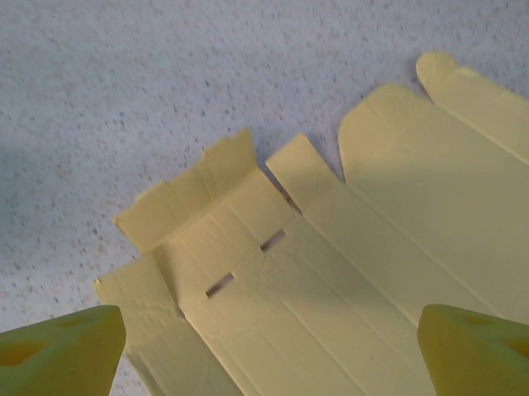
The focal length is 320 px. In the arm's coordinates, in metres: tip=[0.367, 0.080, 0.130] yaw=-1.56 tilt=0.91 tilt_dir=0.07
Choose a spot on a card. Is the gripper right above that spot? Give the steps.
Card: pixel (331, 280)
Going straight down, the gripper lands at: (284, 339)
Gap right in the picture ≈ 0.031 m
Gap up in the picture ≈ 0.035 m
Picture right, in the arm's axes = (cos(yaw), sin(yaw)) = (cos(-1.56), sin(-1.56)) = (0.011, -1.000)
Picture up, in the arm's axes = (-sin(yaw), cos(yaw)) = (1.000, 0.011)
Move = gap right × picture right + gap up × picture up = 0.031 × (0.011, -1.000) + 0.035 × (1.000, 0.011) = (0.035, -0.031) m
Goal = tip + move = (0.367, 0.080) + (0.035, -0.031) = (0.402, 0.049) m
Length of the move = √(0.035² + (-0.031)²) = 0.047 m
Lined up (within 0.02 m)? 0.047 ≥ 0.02, so no
